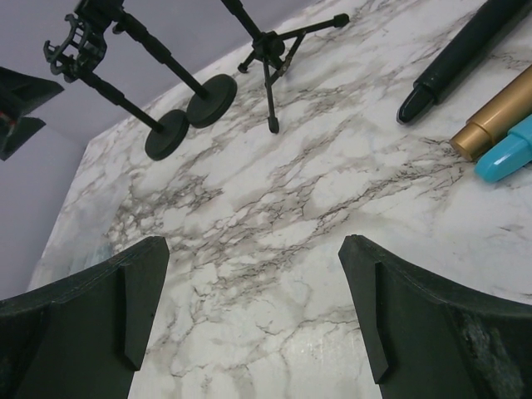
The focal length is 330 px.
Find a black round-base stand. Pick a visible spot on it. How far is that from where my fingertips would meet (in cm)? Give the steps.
Where the fingertips would meet: pixel (254, 244), depth: about 14.9 cm
Black round-base stand: pixel (204, 111), depth: about 56.0 cm
Ahead = object depth - fingertip depth = 56.0 - 14.9 = 41.1 cm
Right of the fingertips: about -10.4 cm
Down from the fingertips: about -17.3 cm
Total distance = sqrt(ahead^2 + right^2 + down^2) = sqrt(41.1^2 + (-10.4)^2 + (-17.3)^2) = 45.8 cm
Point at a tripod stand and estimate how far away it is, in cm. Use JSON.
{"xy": [268, 46], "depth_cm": 43.9}
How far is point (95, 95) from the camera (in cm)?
76.7
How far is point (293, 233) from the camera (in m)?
0.355
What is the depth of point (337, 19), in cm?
45.4
